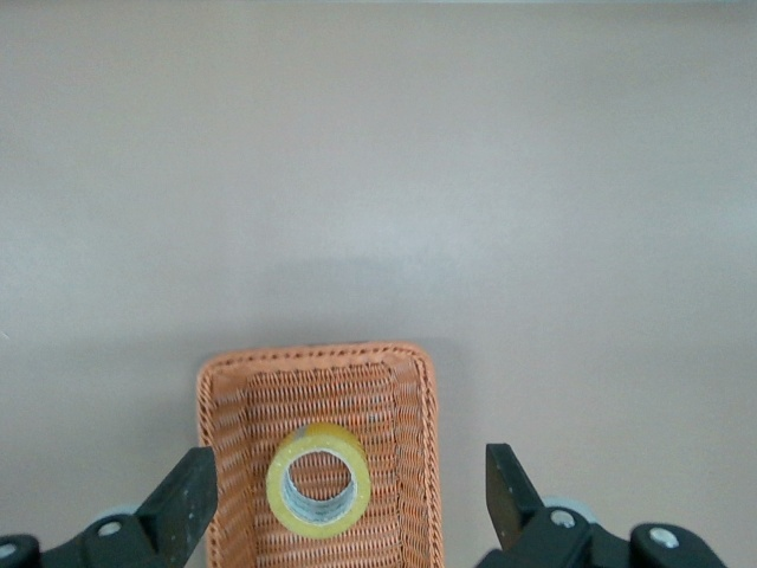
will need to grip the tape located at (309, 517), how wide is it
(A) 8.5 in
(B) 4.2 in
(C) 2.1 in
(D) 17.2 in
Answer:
(B) 4.2 in
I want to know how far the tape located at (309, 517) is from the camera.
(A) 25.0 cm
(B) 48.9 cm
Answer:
(B) 48.9 cm
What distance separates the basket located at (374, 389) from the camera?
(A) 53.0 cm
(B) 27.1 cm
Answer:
(A) 53.0 cm
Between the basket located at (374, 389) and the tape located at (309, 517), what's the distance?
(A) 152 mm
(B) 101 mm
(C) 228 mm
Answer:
(A) 152 mm
